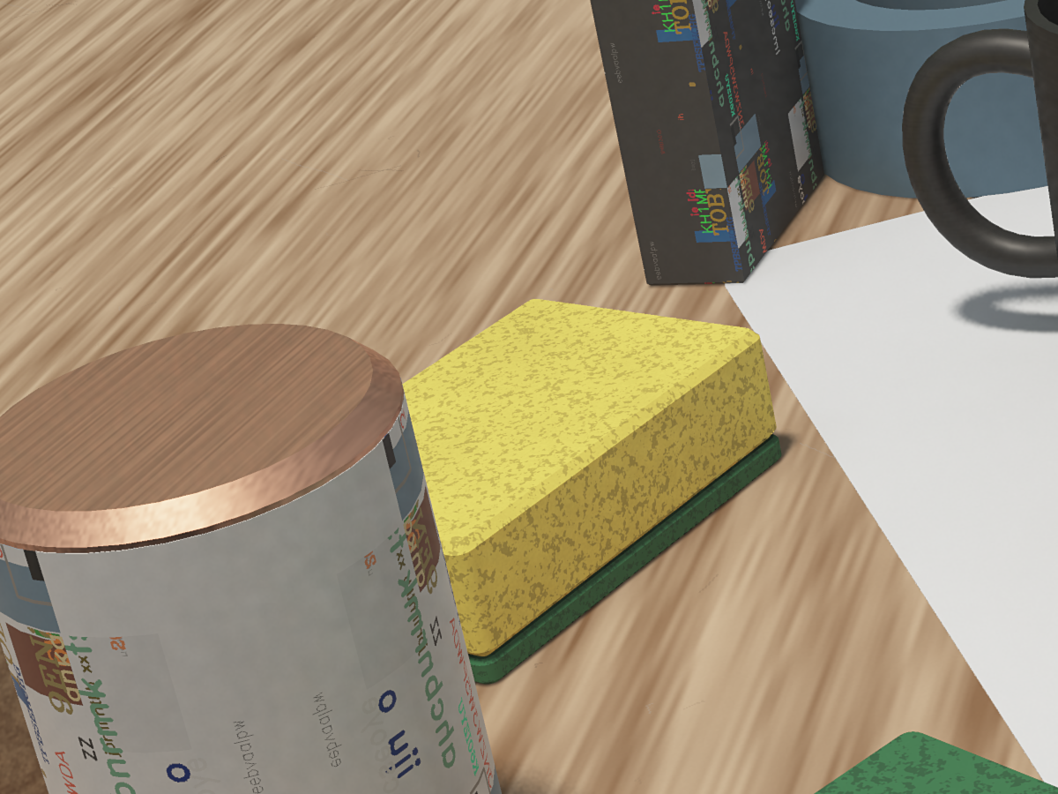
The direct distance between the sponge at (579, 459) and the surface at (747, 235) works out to 16.6 cm.
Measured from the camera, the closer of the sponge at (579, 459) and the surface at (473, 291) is the sponge at (579, 459).
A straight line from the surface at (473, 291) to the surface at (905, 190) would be 12.0 cm long.
